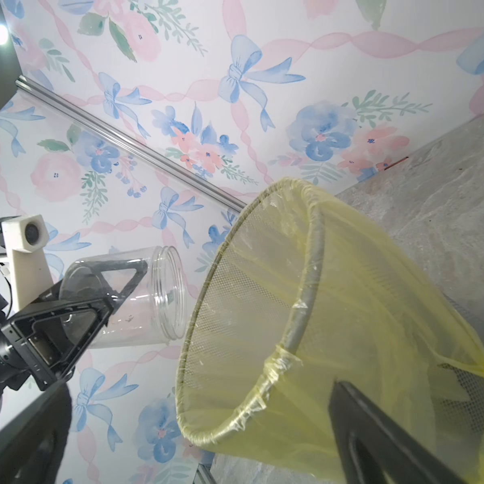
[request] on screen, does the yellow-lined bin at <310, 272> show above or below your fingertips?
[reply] above
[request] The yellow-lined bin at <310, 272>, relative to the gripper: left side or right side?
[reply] right
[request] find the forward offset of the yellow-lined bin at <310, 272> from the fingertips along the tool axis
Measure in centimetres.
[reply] 9.2
